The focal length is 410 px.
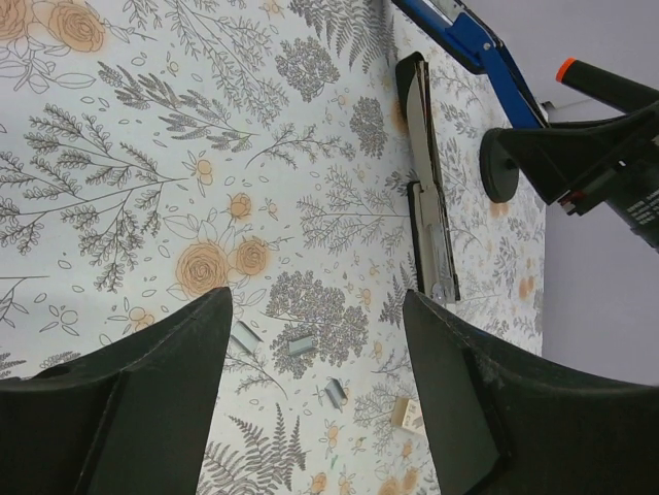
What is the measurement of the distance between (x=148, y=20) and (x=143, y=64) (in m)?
0.03

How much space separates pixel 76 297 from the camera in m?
0.23

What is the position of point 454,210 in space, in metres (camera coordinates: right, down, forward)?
(0.176, -0.053, 0.532)

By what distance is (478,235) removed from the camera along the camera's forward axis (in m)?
0.58

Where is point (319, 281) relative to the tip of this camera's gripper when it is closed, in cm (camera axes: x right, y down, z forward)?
(0.0, 0.8, 20.8)

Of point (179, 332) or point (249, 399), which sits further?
point (249, 399)

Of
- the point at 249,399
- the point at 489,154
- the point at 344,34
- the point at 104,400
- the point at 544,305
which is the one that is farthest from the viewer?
the point at 544,305

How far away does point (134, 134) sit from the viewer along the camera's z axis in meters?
0.25

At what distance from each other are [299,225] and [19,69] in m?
0.21

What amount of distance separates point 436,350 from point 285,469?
0.27 meters

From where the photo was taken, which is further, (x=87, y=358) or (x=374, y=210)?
(x=374, y=210)

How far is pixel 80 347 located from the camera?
226mm

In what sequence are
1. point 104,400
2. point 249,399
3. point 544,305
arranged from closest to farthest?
1. point 104,400
2. point 249,399
3. point 544,305

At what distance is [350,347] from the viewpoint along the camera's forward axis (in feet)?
1.26

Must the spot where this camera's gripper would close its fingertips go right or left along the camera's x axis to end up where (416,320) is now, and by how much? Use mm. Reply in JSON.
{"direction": "right", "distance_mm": 33}

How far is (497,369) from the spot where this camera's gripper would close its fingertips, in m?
0.08

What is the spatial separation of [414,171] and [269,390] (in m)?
0.29

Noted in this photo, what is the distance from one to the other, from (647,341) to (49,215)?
890 mm

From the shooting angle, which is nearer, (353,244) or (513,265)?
(353,244)

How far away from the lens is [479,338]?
97 mm

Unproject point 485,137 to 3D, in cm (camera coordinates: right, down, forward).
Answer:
(24.3, -16.8, 59.4)

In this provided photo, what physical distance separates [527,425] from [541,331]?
32.29 inches

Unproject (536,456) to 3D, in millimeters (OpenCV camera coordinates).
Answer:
(33, 31, 61)

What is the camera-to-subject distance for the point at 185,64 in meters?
0.27

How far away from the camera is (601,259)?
29.99 inches

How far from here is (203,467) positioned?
278 mm

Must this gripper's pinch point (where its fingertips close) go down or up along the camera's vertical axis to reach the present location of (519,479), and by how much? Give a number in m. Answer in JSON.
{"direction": "down", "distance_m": 0.021}
